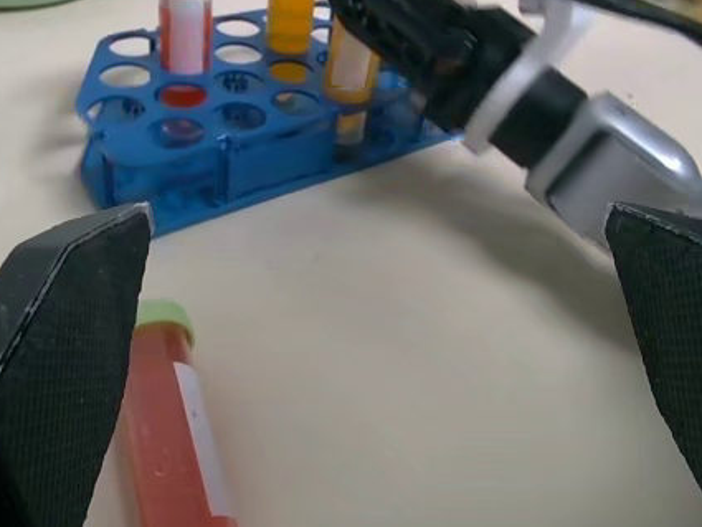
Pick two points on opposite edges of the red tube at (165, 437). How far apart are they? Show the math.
Real size ≈ 2.7 cm
Endpoints: (129, 444), (208, 429)
Size in pixels = sqrt((208 - 129)^2 + (444 - 429)^2) = 80 px
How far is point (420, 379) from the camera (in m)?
0.264
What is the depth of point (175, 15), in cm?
34.3
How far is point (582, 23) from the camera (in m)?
0.293
